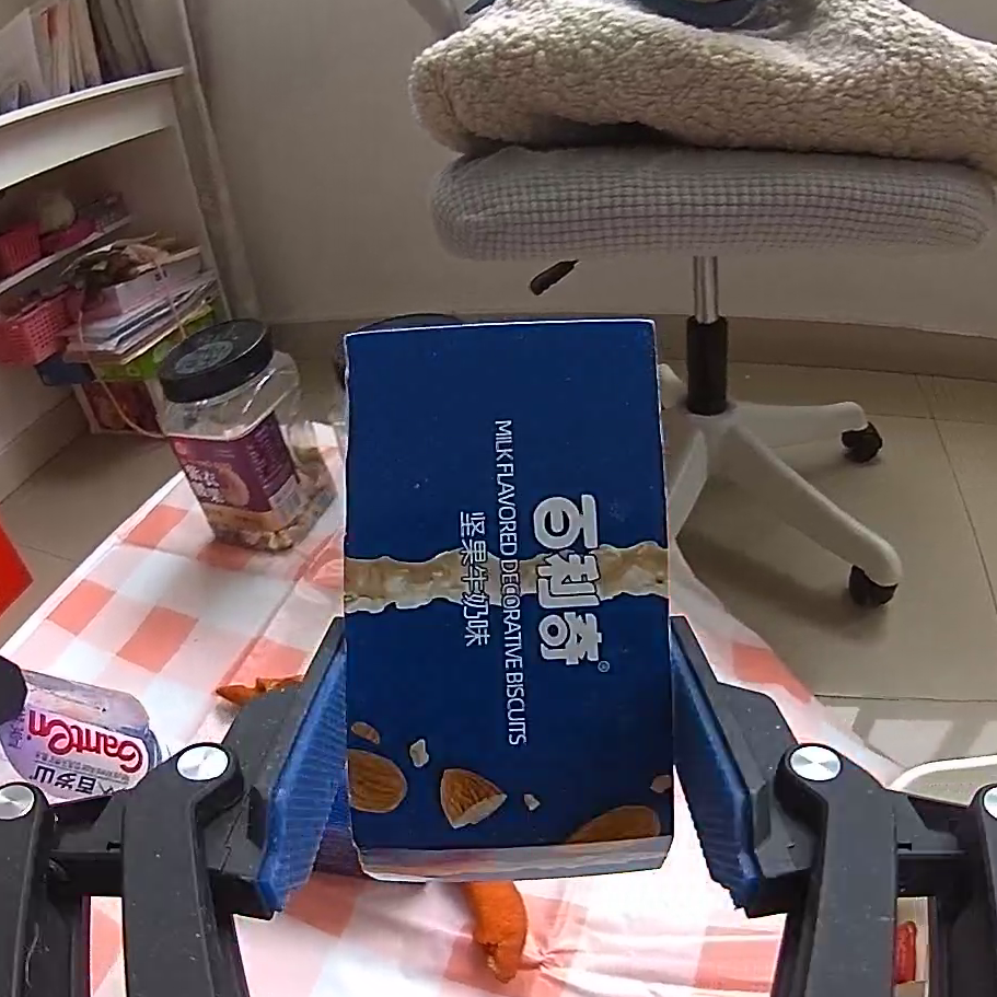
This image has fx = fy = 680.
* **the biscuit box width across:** 5.3 centimetres.
